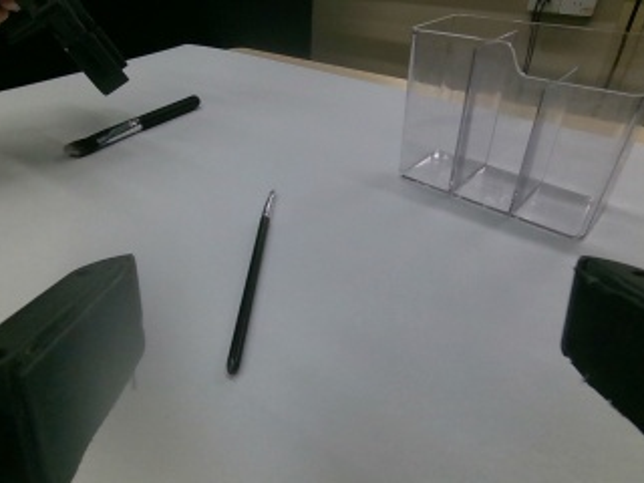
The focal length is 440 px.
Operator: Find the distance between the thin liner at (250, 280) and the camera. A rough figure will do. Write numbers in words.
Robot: Twenty-three centimetres
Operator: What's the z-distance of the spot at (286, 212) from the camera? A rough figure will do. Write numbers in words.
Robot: Twenty-nine centimetres
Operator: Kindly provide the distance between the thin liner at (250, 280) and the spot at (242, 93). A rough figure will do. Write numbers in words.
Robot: Thirty-one centimetres
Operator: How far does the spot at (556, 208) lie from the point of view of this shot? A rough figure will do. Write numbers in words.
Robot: Twenty-five centimetres
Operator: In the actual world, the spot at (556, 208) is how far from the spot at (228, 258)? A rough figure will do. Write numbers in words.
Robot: Nineteen centimetres
